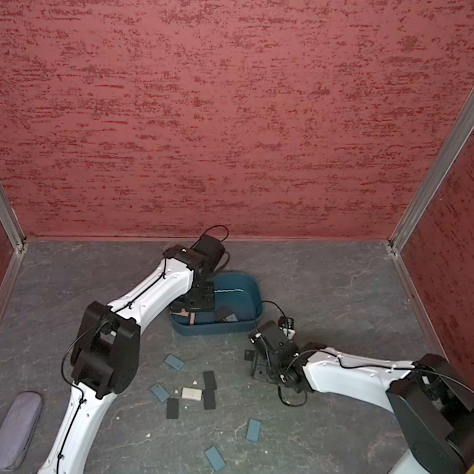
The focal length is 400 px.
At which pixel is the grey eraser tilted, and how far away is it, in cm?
(272, 411), 89.6 cm
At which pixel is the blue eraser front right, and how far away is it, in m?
(253, 429), 0.867 m
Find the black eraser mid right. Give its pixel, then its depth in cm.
(227, 313), 101.8 cm
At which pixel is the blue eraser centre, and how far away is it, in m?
(159, 390), 0.917 m
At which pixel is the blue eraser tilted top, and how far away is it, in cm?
(175, 363), 96.2 cm
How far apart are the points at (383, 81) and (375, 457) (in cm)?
82.0
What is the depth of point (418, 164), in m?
1.05
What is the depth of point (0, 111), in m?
0.94
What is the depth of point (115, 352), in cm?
59.6
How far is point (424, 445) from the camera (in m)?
0.48
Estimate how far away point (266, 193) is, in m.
1.12
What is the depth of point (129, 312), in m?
0.62
